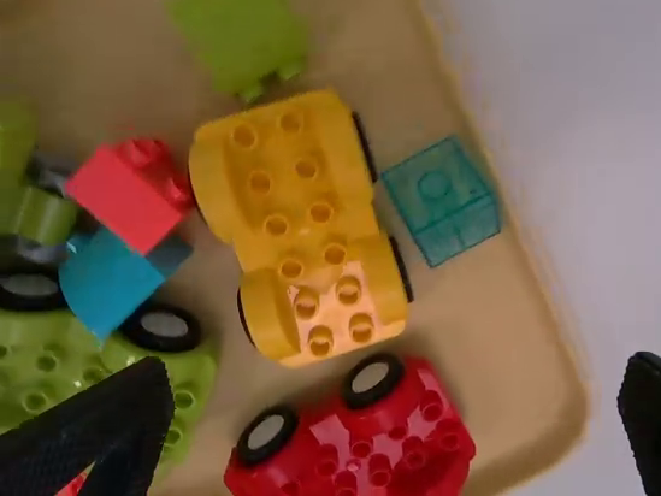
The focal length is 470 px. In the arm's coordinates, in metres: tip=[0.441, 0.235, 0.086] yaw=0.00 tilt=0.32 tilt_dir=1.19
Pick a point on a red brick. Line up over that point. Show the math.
Red brick: pixel (127, 192)
Going straight down, the gripper lands at: (372, 278)
Error right in the image ≈ -0.078 m
Error up in the image ≈ 0.032 m
Image right, in the arm's axes = (cos(yaw), sin(yaw)) = (cos(0.00), sin(0.00)) = (1.000, 0.000)
Image up, in the arm's axes = (-sin(yaw), cos(yaw)) = (0.000, 1.000)
Move = error right · image right + error up · image up = -0.078 · (1.000, 0.000) + 0.032 · (0.000, 1.000) = (-0.078, 0.032) m
Target = tip + move = (0.441, 0.235) + (-0.078, 0.032) = (0.363, 0.267) m
Length of the move = √((-0.078)² + 0.032²) = 0.084 m
Lined up before the move (within 0.02 m)? 0.084 ≥ 0.02, so no
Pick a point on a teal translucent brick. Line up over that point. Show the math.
Teal translucent brick: pixel (444, 199)
Going straight down, the gripper lands at: (372, 278)
Error right in the image ≈ 0.030 m
Error up in the image ≈ 0.024 m
Image right, in the arm's axes = (cos(yaw), sin(yaw)) = (cos(0.00), sin(0.00)) = (1.000, 0.000)
Image up, in the arm's axes = (-sin(yaw), cos(yaw)) = (0.000, 1.000)
Move = error right · image right + error up · image up = 0.030 · (1.000, 0.000) + 0.024 · (0.000, 1.000) = (0.030, 0.024) m
Target = tip + move = (0.441, 0.235) + (0.030, 0.024) = (0.471, 0.259) m
Length of the move = √(0.030² + 0.024²) = 0.038 m
Lined up before the move (within 0.02 m)? 0.038 ≥ 0.02, so no
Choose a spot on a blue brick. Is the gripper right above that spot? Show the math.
Blue brick: pixel (114, 281)
Going straight down, the gripper lands at: (372, 278)
Error right in the image ≈ -0.085 m
Error up in the image ≈ 0.003 m
Image right, in the arm's axes = (cos(yaw), sin(yaw)) = (cos(0.00), sin(0.00)) = (1.000, 0.000)
Image up, in the arm's axes = (-sin(yaw), cos(yaw)) = (0.000, 1.000)
Move = error right · image right + error up · image up = -0.085 · (1.000, 0.000) + 0.003 · (0.000, 1.000) = (-0.085, 0.003) m
Target = tip + move = (0.441, 0.235) + (-0.085, 0.003) = (0.356, 0.238) m
Length of the move = √((-0.085)² + 0.003²) = 0.085 m
Lined up (within 0.02 m)? 0.085 ≥ 0.02, so no
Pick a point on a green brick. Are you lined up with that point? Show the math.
Green brick: pixel (242, 24)
Going straight down, the gripper lands at: (372, 278)
Error right in the image ≈ -0.041 m
Error up in the image ≈ 0.086 m
Image right, in the arm's axes = (cos(yaw), sin(yaw)) = (cos(0.00), sin(0.00)) = (1.000, 0.000)
Image up, in the arm's axes = (-sin(yaw), cos(yaw)) = (0.000, 1.000)
Move = error right · image right + error up · image up = -0.041 · (1.000, 0.000) + 0.086 · (0.000, 1.000) = (-0.041, 0.086) m
Target = tip + move = (0.441, 0.235) + (-0.041, 0.086) = (0.400, 0.321) m
Length of the move = √((-0.041)² + 0.086²) = 0.095 m
Lined up (within 0.02 m)? 0.095 ≥ 0.02, so no
